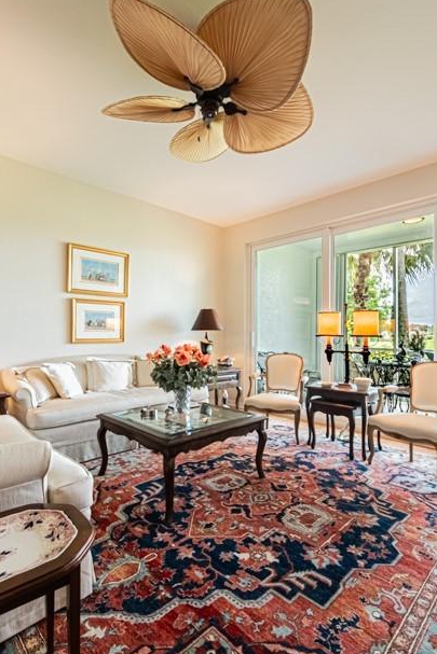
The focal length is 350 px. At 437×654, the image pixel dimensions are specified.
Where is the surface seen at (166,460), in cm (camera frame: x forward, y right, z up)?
(221, -33, -84)

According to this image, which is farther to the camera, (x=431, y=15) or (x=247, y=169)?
(x=247, y=169)

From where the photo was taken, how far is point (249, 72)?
173 cm

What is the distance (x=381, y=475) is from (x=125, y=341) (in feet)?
10.8

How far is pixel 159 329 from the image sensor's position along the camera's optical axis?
497 centimetres

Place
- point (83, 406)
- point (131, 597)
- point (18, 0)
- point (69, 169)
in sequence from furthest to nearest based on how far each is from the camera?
1. point (69, 169)
2. point (83, 406)
3. point (18, 0)
4. point (131, 597)

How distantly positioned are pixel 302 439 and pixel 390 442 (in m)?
0.98

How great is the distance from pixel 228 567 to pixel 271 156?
3.42 m

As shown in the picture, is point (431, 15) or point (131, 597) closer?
point (131, 597)

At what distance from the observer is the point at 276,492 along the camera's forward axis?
255cm

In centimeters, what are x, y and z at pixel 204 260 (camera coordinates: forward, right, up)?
(557, -23, 109)

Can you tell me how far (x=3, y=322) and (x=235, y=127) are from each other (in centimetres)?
300

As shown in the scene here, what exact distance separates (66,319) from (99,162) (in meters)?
1.79

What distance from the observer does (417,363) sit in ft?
11.8

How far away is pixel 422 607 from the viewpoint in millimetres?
1521

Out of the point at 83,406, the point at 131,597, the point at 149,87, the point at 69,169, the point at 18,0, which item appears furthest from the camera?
the point at 69,169

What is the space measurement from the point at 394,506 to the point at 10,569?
2303 mm

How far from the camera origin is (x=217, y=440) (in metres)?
2.50

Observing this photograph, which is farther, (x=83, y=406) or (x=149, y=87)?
(x=83, y=406)

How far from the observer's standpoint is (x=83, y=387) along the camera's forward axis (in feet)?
12.9

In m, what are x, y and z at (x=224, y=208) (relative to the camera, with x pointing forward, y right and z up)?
(4.97, 0.09, 1.72)

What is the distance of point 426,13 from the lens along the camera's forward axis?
188 centimetres

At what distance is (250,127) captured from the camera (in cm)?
217
